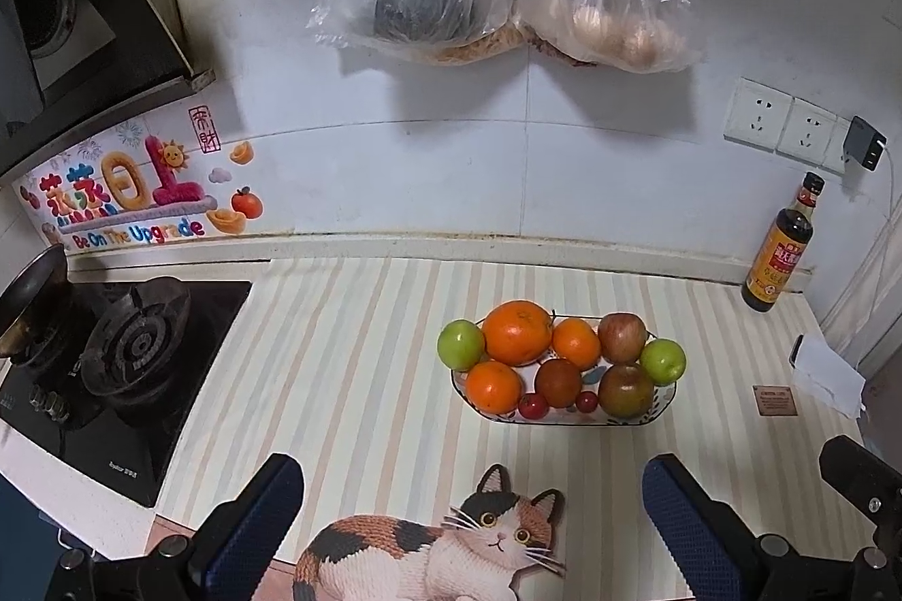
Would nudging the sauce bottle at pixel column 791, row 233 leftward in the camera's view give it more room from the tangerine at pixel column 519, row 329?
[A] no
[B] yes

A

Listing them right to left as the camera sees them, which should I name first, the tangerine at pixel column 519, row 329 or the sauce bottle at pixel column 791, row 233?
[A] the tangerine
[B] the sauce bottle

B

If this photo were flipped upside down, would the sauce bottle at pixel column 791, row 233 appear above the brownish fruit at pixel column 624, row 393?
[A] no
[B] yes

A

